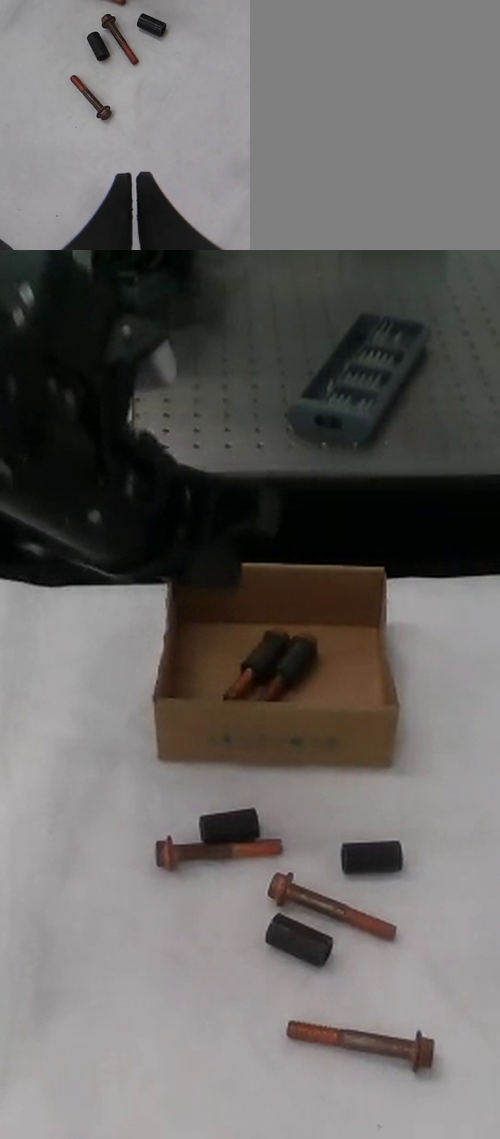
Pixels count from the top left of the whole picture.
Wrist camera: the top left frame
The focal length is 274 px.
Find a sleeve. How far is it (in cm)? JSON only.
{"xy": [97, 45], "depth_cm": 34.6}
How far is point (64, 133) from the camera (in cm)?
34.6
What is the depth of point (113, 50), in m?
0.358
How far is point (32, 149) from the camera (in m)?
0.349
